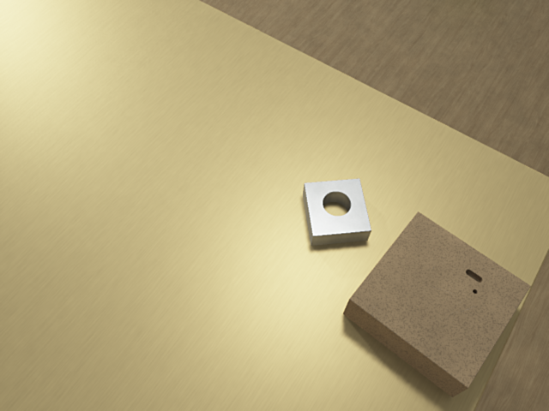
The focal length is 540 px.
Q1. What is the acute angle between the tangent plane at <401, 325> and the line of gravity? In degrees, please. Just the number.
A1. 90

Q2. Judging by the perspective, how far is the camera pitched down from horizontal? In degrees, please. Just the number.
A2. 60

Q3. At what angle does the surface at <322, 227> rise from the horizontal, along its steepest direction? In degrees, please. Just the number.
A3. 0

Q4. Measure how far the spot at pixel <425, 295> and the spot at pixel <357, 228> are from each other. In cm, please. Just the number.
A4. 10.9

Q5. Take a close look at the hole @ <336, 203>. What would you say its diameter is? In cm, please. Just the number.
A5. 3.4

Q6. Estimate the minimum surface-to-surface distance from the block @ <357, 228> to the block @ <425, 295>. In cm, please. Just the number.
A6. 2.9

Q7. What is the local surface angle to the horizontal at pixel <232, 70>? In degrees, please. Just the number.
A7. 0

